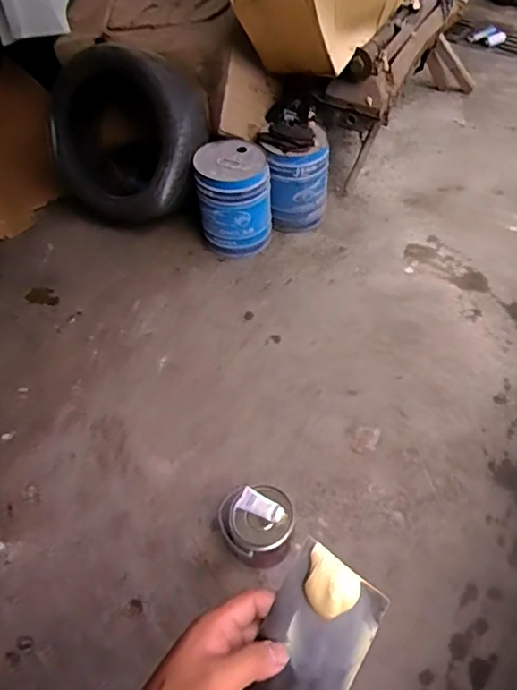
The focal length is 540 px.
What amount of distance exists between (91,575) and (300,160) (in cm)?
154.6

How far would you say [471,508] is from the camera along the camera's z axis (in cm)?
145.7

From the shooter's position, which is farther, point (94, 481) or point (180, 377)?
point (180, 377)

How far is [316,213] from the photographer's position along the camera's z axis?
2.214 m

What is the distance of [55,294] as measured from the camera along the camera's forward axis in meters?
2.067

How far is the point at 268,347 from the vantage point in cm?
187.5

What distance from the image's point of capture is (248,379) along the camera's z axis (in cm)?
182.4

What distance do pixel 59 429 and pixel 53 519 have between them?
27.4 cm

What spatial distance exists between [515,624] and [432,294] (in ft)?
3.842

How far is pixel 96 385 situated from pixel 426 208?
1608 mm

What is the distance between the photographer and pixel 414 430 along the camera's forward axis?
1612 mm

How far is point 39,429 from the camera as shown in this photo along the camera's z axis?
1.707 m

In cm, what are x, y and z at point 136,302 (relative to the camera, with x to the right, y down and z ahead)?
(-43.7, -15.5, 202.7)

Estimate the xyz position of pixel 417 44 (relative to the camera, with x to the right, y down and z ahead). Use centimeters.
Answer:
(69.3, -130.8, 225.7)

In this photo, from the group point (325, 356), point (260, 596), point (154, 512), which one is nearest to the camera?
point (260, 596)

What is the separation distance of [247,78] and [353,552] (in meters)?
1.701

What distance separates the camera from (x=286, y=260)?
216.8cm

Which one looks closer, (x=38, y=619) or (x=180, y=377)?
(x=38, y=619)

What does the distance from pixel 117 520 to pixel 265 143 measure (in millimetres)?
1403

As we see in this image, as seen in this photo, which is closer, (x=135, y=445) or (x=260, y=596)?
(x=260, y=596)

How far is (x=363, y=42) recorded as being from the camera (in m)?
1.954

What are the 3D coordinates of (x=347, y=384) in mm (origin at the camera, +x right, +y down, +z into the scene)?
(301, 130, 1771)

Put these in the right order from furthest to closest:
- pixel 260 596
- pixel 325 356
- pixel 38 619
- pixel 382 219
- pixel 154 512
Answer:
pixel 382 219
pixel 325 356
pixel 154 512
pixel 38 619
pixel 260 596
